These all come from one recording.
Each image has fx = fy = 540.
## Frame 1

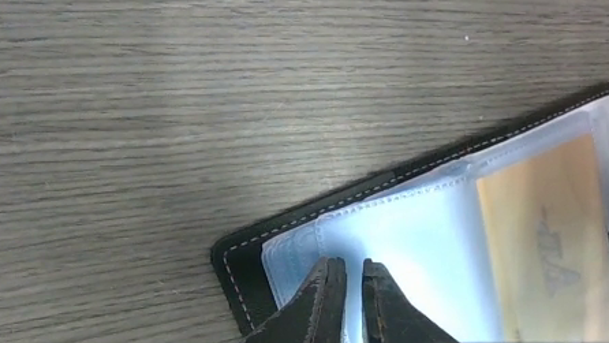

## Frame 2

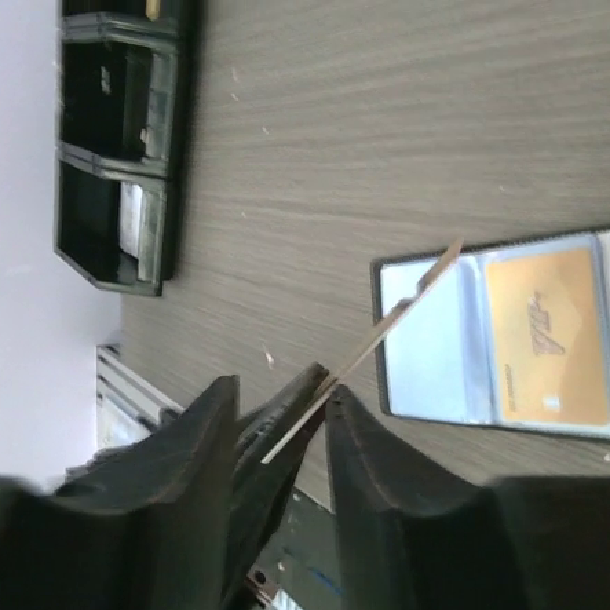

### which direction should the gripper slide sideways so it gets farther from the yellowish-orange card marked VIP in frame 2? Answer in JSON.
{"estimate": "left"}

